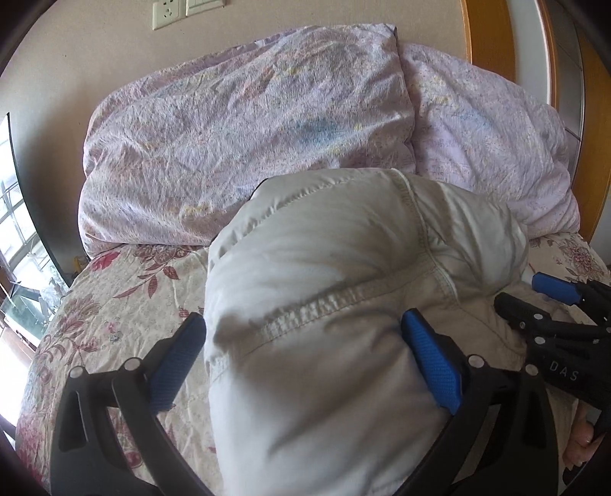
sensor-to-pixel <240, 166> distance: 29.3 cm
farther from lens, pixel <340, 380> or pixel <414, 298>: Pixel <414, 298>
further back: pixel <162, 387> or pixel <143, 165>: Pixel <143, 165>
pixel <402, 107> range from camera: 27.2 cm
measured depth of pixel <354, 375>: 7.8 cm
